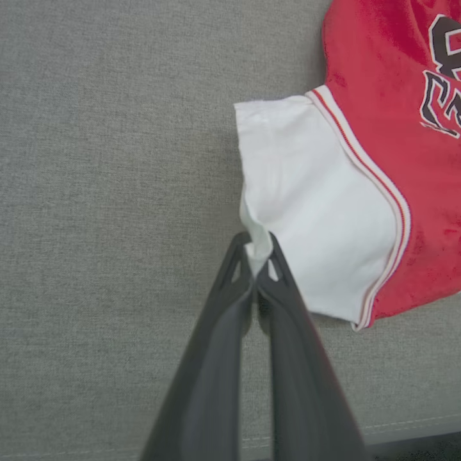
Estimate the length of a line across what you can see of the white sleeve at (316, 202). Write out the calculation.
True span: about 12.0 cm
Endpoints: (312, 103), (322, 314)
Span in pixels = sqrt((322 - 312)^2 + (314 - 103)^2) = 211 px
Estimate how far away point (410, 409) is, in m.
0.204
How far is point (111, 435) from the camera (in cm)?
16.7
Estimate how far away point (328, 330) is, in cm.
20.0
